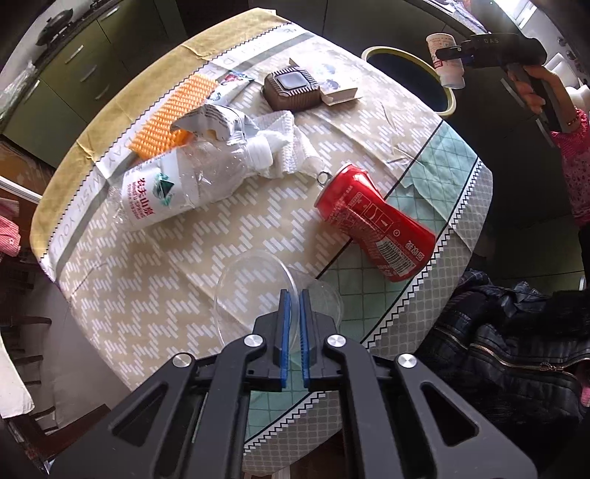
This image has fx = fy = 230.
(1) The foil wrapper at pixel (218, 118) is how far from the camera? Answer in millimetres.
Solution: 175 millimetres.
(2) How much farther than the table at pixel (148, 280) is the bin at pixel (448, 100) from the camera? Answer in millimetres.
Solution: 127 millimetres.
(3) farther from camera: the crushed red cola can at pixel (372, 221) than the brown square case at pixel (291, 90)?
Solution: No.
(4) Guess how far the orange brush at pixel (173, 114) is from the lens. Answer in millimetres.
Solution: 220 millimetres.
